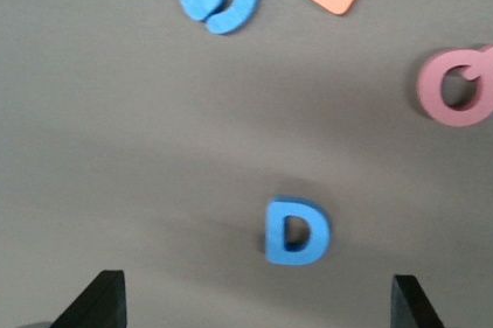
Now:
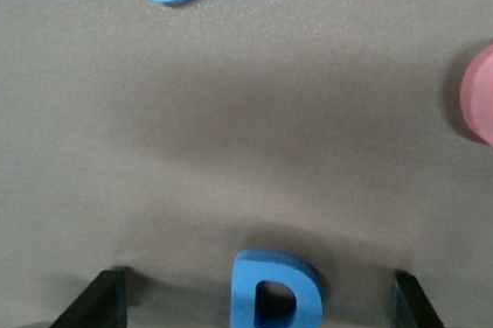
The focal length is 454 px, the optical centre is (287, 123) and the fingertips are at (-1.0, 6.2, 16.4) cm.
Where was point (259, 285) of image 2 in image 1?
[285, 218]
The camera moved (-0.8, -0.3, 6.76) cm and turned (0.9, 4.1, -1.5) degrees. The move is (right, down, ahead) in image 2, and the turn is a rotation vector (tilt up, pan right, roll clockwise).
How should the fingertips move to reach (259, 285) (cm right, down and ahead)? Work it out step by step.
Same point in image 1: (285, 218)
Lens distortion: small
With the camera's turn undone = (285, 218) rotated by (-0.9, -4.1, 1.5) degrees = (250, 225)
Disparity in y = 225 − 285 = -60 px
Pixels from centre = 225 − 123 = 102 px
Depth = (focal length × move down − pixels from centre × move ahead) / disparity = (454 × (-0.3) − 102 × 6.76) / (-60) = (-136.2 − 689.52) / (-60) = -825.72 / (-60) = 13.8 cm
Right of the camera = (x − centre x) × depth / focal length = (259 − 287) × 13.8 / 454 = -0.9 cm
Down from the camera = (y − centre y) × depth / focal length = (285 − 123) × 13.8 / 454 = 4.9 cm
From the fingertips = (right, down, depth) − fingertips = (-0.9, 4.9, 13.8) − (-1.0, 6.2, 16.4) = (0.1, -1.3, -2.6) cm
Is that point where the fingertips would close? maybe
